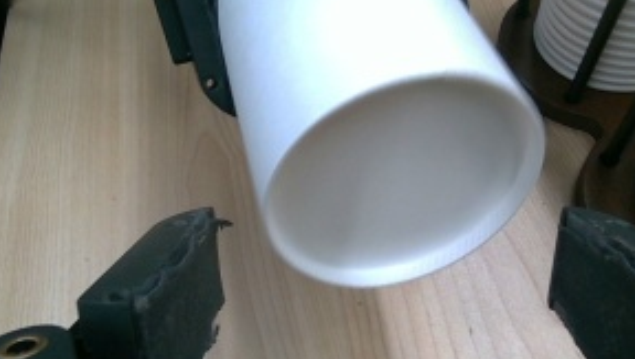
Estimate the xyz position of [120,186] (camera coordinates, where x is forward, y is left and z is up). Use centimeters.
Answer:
(25.3, 10.1, -0.4)

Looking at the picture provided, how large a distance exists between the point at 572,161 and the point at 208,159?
18.0 cm

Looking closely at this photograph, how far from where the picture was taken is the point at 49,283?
0.227 meters

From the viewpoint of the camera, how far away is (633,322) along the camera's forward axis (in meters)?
0.069

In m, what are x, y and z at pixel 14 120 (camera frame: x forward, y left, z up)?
(0.294, 0.177, 0.034)

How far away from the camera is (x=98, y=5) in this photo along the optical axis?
0.346 m

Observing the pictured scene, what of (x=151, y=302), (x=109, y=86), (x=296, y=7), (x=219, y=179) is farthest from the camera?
(x=109, y=86)

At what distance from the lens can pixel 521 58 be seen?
0.808 feet

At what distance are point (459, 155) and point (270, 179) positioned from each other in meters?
0.039

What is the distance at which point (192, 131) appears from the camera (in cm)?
26.7

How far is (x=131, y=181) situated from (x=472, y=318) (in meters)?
0.181

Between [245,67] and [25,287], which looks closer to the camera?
[245,67]

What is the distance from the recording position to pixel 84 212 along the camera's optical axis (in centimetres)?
24.8

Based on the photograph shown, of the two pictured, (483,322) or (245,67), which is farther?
(483,322)

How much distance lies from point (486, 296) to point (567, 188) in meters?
0.067

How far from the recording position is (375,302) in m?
0.197

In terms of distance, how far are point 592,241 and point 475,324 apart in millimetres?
116

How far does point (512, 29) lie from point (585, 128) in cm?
6.9

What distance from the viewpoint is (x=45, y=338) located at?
6.4cm

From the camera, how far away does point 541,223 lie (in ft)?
0.672

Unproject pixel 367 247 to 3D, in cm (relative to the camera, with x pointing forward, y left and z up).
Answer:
(10.8, -1.1, -1.6)

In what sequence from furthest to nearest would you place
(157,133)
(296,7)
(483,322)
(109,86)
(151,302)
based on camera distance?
(109,86)
(157,133)
(483,322)
(296,7)
(151,302)

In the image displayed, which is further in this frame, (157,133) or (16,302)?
(157,133)
